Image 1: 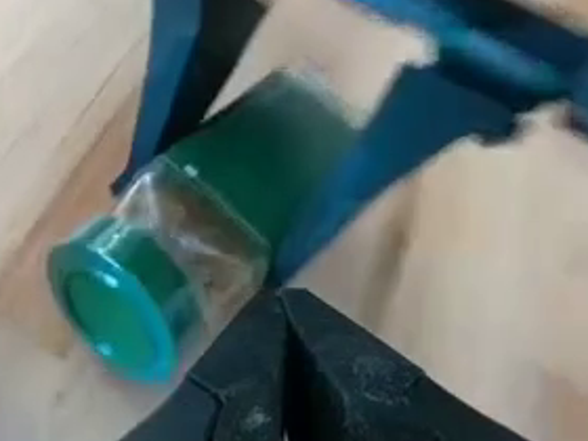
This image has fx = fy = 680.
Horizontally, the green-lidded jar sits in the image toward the left.
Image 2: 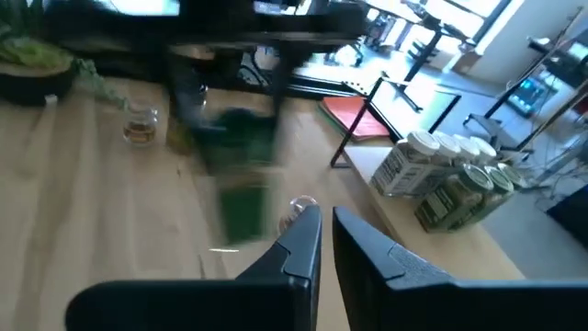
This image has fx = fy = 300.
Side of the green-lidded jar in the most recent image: right.
